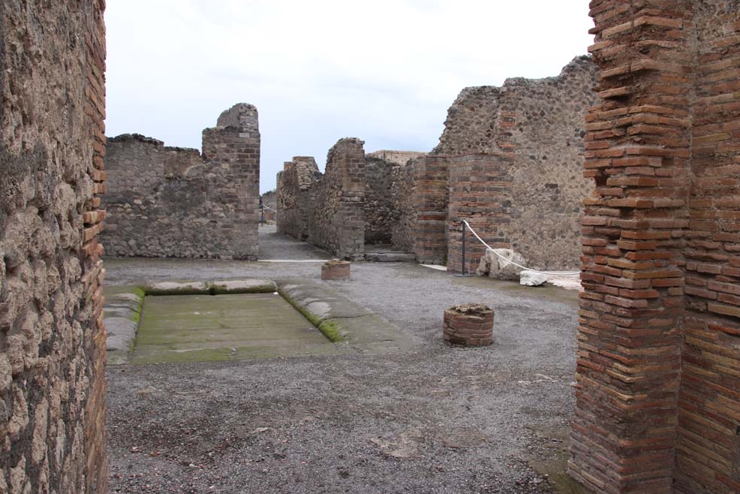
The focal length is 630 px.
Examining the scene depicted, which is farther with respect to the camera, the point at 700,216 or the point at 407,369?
the point at 407,369

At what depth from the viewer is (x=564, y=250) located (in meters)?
13.8

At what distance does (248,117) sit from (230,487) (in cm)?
1214

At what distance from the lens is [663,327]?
332cm

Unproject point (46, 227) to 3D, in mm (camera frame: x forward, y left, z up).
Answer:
(1784, 917, 56)

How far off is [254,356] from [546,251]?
30.3 feet

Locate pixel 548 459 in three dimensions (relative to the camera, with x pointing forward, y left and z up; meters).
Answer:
(3.76, -1.07, -1.27)

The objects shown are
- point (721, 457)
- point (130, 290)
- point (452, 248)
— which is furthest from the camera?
point (452, 248)

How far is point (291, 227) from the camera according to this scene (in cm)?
2311

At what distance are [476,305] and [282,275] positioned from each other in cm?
617

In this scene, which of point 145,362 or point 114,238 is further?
point 114,238

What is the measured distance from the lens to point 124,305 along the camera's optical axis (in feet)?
26.0

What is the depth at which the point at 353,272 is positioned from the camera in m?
12.8

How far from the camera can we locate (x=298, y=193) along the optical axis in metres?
21.5

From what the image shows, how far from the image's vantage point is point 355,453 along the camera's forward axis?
378 cm

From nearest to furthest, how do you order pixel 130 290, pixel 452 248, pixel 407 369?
1. pixel 407 369
2. pixel 130 290
3. pixel 452 248

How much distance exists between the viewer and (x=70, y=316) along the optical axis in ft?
7.05

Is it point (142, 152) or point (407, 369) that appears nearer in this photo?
point (407, 369)

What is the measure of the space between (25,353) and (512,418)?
3.55 m

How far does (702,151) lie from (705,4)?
733 mm

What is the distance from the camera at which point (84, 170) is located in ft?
8.44

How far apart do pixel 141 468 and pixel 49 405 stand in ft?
6.58

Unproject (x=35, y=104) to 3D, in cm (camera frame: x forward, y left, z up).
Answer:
(159, 84, 36)
